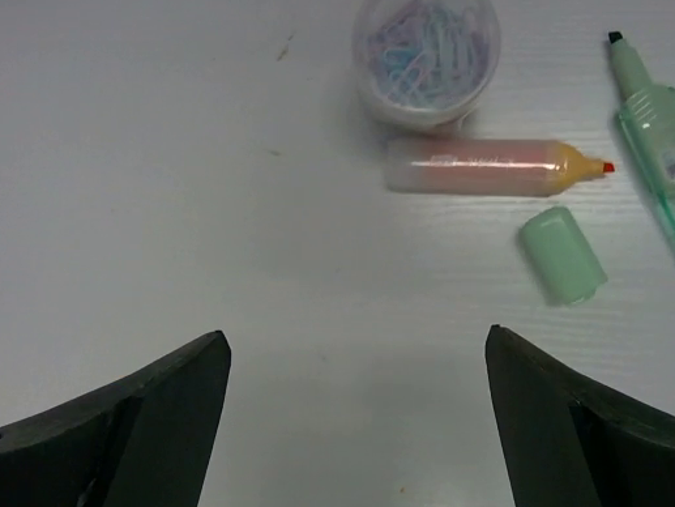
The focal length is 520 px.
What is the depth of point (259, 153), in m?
0.27
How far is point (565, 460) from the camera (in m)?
0.09
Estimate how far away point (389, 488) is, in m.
0.25
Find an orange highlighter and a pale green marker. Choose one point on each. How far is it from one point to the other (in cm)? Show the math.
Orange highlighter: at (422, 165), depth ≈ 24.7 cm
Pale green marker: at (657, 130), depth ≈ 22.6 cm
Difference in the image plane ≈ 10.3 cm
Depth difference = 24.7 - 22.6 = 2.1 cm
Straight-line distance = sqrt(difference in the image plane^2 + depth difference^2) = sqrt(10.3^2 + 2.1^2) = 10.5 cm
